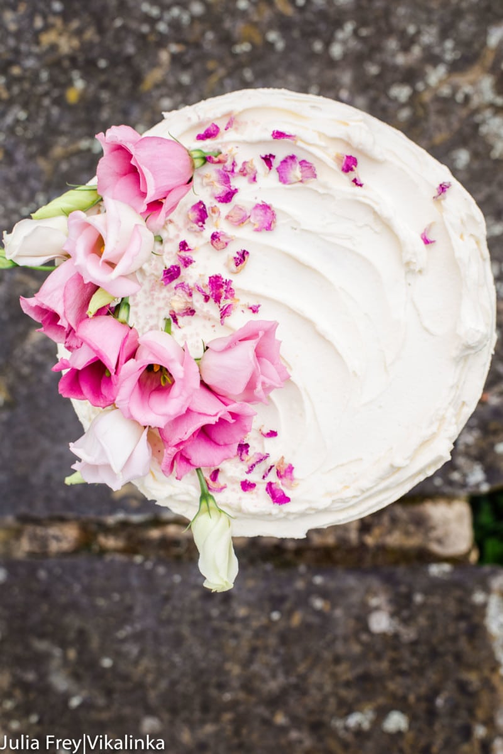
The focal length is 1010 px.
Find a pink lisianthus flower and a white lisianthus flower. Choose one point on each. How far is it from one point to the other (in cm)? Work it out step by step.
Pink lisianthus flower: pixel (144, 173), depth ≈ 44.8 cm
White lisianthus flower: pixel (215, 546), depth ≈ 46.6 cm
Difference across the image ≈ 17.1 cm
Depth difference = 46.6 - 44.8 = 1.8 cm
Total distance = √(difference across the image² + depth difference²) = √(17.1² + 1.8²) = 17.2 cm
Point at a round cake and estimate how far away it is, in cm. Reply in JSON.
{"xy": [330, 303], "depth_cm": 50.4}
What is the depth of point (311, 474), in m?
0.53
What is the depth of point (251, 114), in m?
0.51
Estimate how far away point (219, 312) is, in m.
0.50
